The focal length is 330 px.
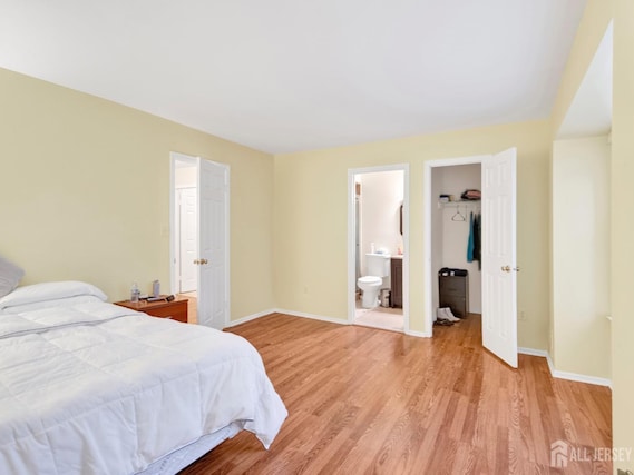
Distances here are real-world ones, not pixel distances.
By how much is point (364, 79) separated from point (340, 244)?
257cm

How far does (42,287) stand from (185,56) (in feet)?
6.85

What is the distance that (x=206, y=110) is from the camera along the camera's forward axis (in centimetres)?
340

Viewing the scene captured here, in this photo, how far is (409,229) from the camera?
4289 mm

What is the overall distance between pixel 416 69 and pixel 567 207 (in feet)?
6.19

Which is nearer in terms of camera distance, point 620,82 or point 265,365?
point 620,82

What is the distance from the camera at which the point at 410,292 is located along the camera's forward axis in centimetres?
429

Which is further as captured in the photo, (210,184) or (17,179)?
(210,184)

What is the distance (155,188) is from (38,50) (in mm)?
1549

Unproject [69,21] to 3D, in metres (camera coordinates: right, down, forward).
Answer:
(-1.52, -1.33, 1.98)

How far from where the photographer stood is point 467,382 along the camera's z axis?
2.95 meters

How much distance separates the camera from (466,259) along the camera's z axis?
538 centimetres

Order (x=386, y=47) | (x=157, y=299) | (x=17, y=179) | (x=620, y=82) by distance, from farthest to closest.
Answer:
(x=157, y=299), (x=17, y=179), (x=386, y=47), (x=620, y=82)

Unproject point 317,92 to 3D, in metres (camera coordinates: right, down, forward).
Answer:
(0.00, -1.31, 2.95)

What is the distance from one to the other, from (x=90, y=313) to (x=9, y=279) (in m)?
0.82

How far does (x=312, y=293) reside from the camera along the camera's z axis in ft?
16.7

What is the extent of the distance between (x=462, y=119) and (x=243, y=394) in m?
3.50

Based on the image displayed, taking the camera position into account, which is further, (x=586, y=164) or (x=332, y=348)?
(x=332, y=348)

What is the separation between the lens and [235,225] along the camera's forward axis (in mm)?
4685

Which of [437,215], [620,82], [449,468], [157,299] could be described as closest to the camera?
[620,82]

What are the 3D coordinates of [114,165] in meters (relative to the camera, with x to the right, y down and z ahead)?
(-2.04, -0.73, 3.26)

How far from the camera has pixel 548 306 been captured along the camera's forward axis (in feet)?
11.6

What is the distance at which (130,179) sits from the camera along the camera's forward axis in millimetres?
3397
